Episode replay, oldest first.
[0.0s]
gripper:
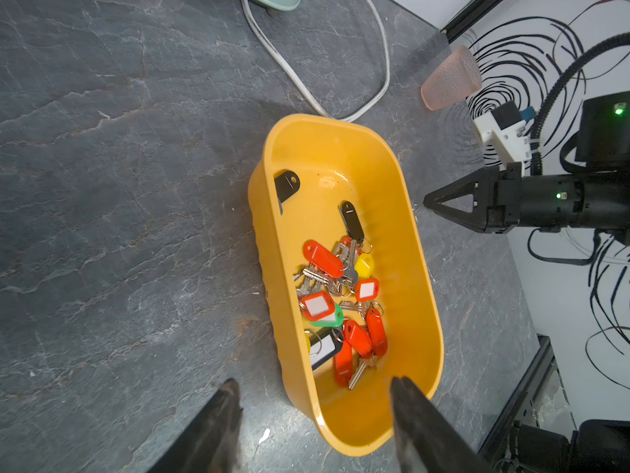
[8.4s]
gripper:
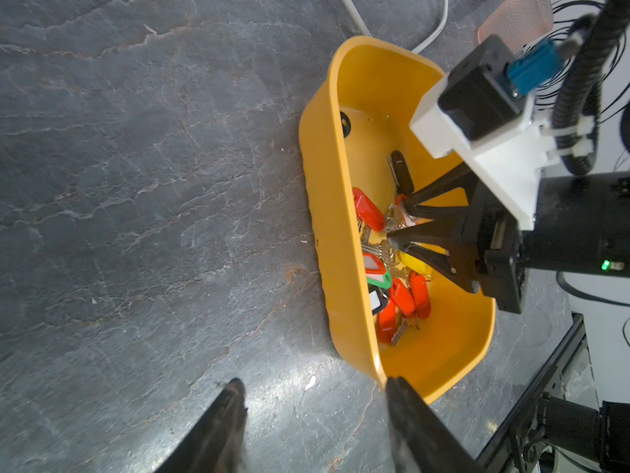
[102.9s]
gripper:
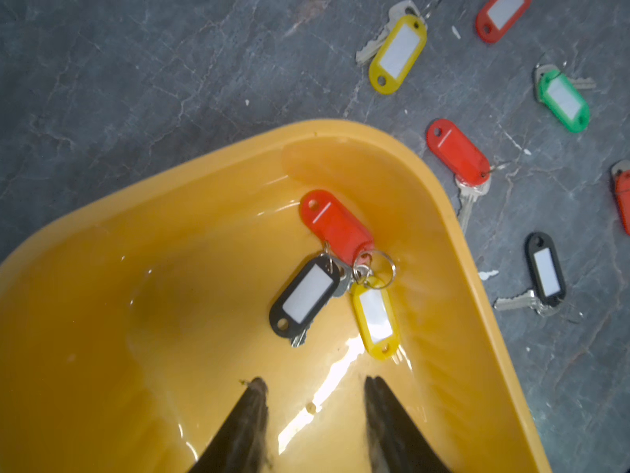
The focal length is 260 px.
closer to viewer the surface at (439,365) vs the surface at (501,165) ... The surface at (439,365).
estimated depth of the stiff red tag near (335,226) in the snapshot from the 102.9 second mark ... 15.1cm.
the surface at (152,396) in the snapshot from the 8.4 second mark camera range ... 15.3cm.
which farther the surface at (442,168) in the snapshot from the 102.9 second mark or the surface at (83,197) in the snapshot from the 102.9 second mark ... The surface at (442,168) in the snapshot from the 102.9 second mark.
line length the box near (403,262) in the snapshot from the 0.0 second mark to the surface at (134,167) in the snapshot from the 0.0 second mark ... 25.7cm.
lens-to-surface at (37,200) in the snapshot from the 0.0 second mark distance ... 16.1cm.
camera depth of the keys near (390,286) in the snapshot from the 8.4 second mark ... 25.2cm.
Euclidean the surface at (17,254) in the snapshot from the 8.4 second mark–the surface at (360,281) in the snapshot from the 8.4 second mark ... 17.8cm.
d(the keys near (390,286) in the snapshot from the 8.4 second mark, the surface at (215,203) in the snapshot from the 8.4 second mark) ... 17.0cm.
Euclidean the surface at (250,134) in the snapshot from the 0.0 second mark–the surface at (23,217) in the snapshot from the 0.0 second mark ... 17.0cm.
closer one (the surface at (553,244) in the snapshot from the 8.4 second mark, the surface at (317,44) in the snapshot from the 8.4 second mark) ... The surface at (553,244) in the snapshot from the 8.4 second mark.
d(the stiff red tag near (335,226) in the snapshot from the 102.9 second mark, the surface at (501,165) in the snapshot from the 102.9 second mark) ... 12.6cm.
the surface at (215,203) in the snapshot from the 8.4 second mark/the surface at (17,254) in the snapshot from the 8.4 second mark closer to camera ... The surface at (17,254) in the snapshot from the 8.4 second mark.
